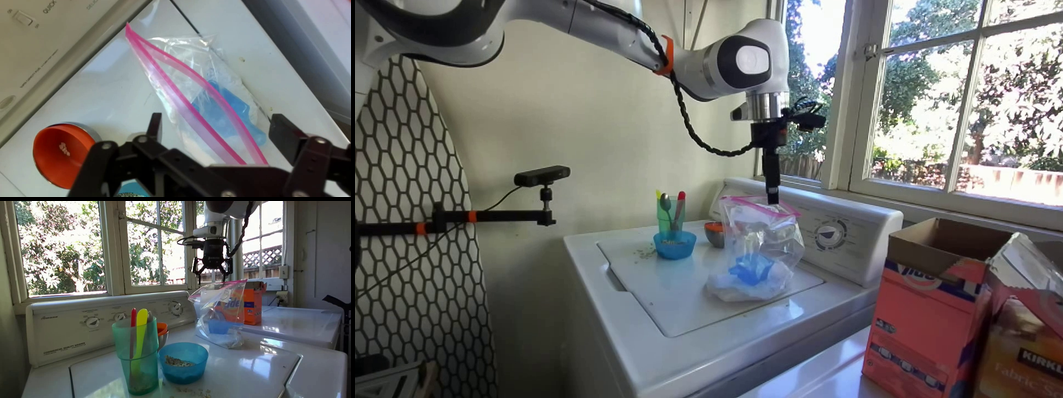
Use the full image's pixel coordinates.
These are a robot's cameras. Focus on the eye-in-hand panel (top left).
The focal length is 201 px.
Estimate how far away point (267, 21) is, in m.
0.358
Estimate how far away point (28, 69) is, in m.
0.322
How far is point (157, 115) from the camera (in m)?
0.150
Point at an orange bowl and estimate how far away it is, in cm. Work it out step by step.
Position in the image: (51, 161)
Opposite edges: (43, 176), (77, 123)
Size in the image = √((77 - 43)² + (176 - 123)²) = 63 px
Actual size ≈ 11.3 cm
Distance = focal length · actual size / size in the image = 201 · 11.3 / 63 = 36.1 cm
